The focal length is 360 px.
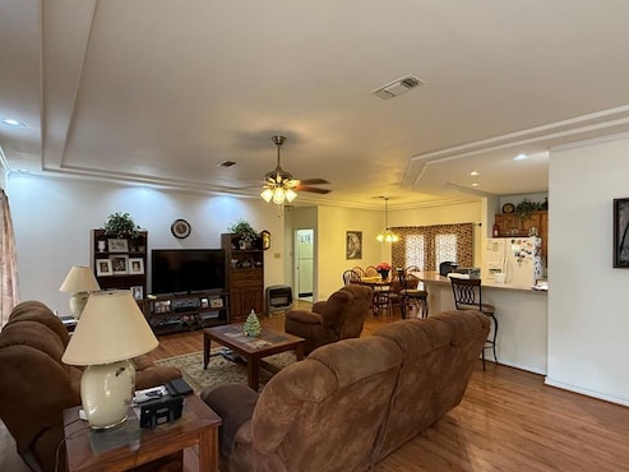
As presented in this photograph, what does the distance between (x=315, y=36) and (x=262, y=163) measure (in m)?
3.10

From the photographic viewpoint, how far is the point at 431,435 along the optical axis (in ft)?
9.47

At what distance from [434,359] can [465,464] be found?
83 cm

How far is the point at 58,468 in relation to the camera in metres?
2.05

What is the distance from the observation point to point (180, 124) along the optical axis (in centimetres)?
349

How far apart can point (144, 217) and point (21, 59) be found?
448 centimetres

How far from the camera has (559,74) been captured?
2525 millimetres

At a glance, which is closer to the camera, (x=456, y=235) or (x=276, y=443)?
(x=276, y=443)

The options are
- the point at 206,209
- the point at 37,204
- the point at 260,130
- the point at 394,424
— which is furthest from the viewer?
the point at 206,209

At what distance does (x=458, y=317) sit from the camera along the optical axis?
265cm

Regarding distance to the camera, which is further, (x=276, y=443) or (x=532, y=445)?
(x=532, y=445)

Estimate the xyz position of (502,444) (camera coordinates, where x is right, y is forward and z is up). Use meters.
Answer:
(1.46, 2.76, -1.63)

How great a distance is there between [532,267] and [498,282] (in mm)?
641

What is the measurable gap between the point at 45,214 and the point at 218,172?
9.13ft

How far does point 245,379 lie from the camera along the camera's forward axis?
13.5 feet

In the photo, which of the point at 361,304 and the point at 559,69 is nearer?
the point at 559,69

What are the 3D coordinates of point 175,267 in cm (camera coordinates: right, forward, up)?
(-253, 647, -58)

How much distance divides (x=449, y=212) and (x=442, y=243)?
804 mm

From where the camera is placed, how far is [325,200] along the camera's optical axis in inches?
347

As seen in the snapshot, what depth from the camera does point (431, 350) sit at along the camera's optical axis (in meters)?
2.31

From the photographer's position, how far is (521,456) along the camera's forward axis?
2.60 meters

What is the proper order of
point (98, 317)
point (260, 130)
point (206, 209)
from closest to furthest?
point (98, 317) → point (260, 130) → point (206, 209)

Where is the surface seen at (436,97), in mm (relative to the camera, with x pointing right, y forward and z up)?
(959, 2892, 1080)
